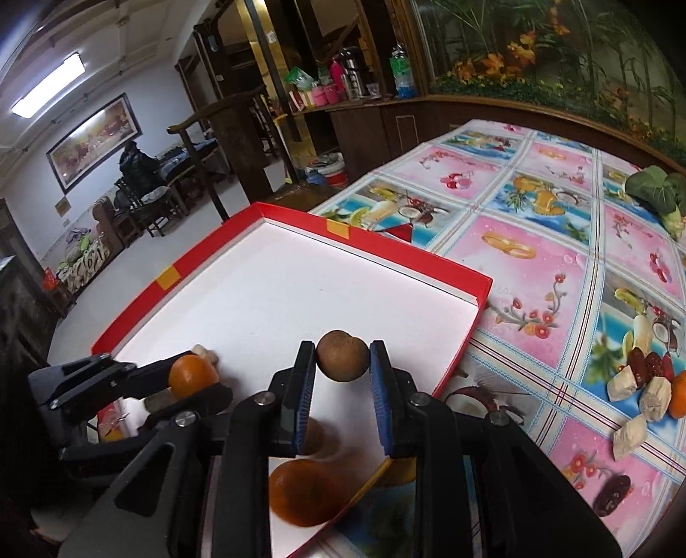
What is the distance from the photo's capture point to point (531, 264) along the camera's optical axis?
175 millimetres

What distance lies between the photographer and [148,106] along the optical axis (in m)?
2.785

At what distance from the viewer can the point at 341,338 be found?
0.116 m

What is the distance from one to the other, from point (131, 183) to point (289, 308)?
3.273m

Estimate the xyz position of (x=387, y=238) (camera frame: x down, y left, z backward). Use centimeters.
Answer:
(-3.3, -3.5, -19.0)

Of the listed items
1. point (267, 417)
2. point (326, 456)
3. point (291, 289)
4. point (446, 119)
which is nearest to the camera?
point (267, 417)

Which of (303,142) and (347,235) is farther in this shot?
(303,142)

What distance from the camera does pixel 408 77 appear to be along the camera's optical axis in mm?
998

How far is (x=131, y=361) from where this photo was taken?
186 millimetres

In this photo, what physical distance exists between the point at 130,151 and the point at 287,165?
254.2cm

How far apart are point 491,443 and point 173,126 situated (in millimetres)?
1159

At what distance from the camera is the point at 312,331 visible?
0.175m

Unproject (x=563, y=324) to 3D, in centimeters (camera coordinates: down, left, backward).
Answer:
(2.8, -15.4, -13.2)

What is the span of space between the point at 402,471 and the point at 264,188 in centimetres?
111.4

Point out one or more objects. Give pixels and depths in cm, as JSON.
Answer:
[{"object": "brown round fruit", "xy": [342, 355], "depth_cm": 11.1}, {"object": "worktop", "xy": [558, 275], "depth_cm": 15.9}]

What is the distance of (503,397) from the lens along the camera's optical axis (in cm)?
11.8

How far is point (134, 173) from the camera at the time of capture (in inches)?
83.45

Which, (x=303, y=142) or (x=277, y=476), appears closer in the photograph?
(x=277, y=476)
